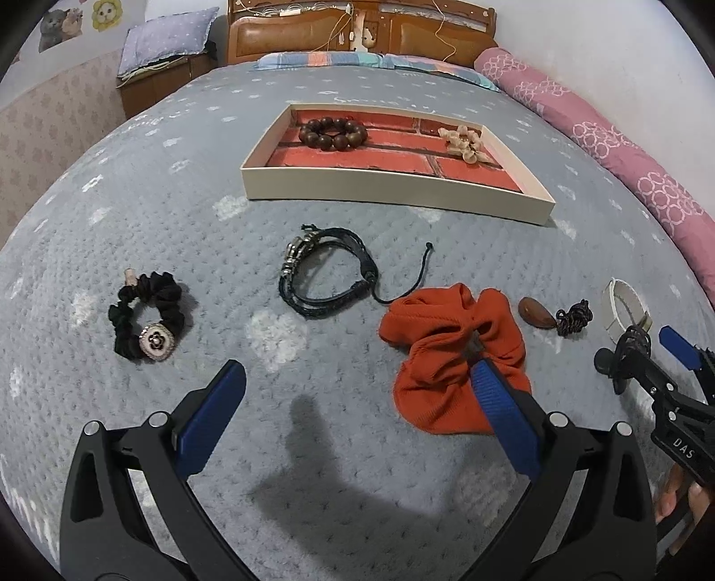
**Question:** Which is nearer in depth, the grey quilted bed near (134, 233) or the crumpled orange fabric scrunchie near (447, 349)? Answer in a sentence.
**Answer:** Of the grey quilted bed near (134, 233) and the crumpled orange fabric scrunchie near (447, 349), the one in front from the camera's view is the crumpled orange fabric scrunchie.

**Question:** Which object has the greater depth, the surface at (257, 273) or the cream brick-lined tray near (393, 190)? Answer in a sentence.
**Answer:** When the surface at (257, 273) and the cream brick-lined tray near (393, 190) are compared by camera distance, the farther is the cream brick-lined tray near (393, 190).

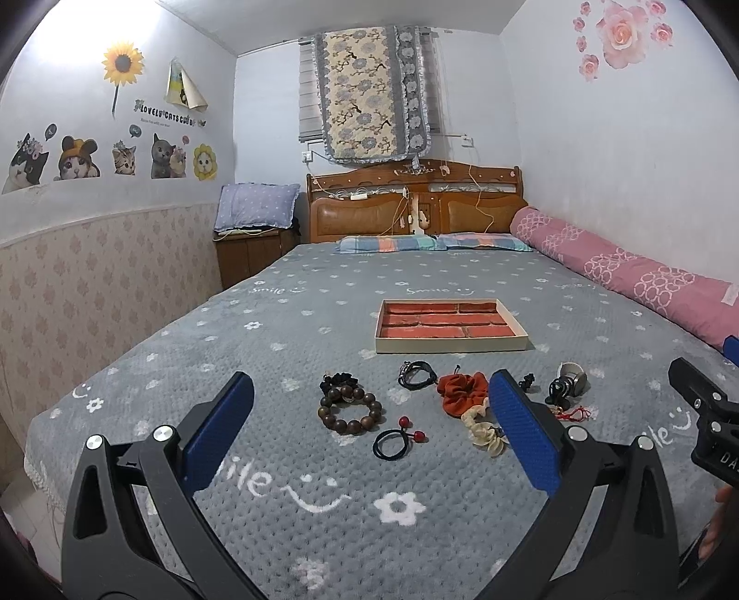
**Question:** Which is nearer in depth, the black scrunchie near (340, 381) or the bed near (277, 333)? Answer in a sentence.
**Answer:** Of the black scrunchie near (340, 381) and the bed near (277, 333), the one in front from the camera's view is the black scrunchie.

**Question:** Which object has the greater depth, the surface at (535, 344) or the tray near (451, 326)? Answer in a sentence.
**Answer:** When the surface at (535, 344) and the tray near (451, 326) are compared by camera distance, the farther is the tray near (451, 326).

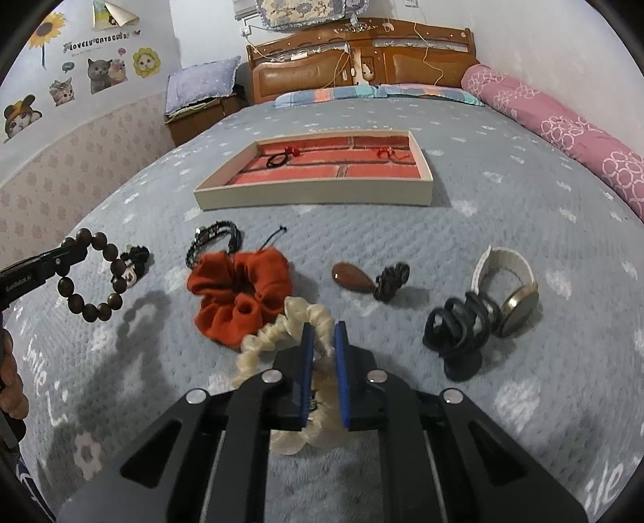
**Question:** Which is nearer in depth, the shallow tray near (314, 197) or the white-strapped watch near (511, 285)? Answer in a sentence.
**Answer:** Of the shallow tray near (314, 197) and the white-strapped watch near (511, 285), the one in front from the camera's view is the white-strapped watch.

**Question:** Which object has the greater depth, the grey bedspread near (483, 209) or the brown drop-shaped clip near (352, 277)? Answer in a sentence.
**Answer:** When the grey bedspread near (483, 209) and the brown drop-shaped clip near (352, 277) are compared by camera distance, the farther is the grey bedspread.

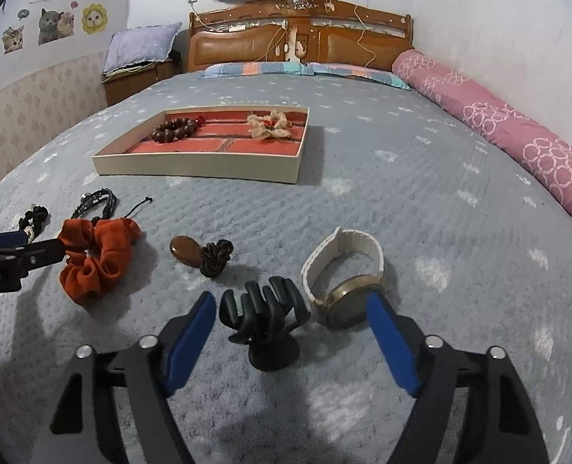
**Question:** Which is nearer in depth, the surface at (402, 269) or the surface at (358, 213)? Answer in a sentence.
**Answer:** Of the surface at (402, 269) and the surface at (358, 213), the one in front from the camera's view is the surface at (402, 269).

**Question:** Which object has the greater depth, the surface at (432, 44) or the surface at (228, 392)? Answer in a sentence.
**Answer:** When the surface at (432, 44) and the surface at (228, 392) are compared by camera distance, the farther is the surface at (432, 44).

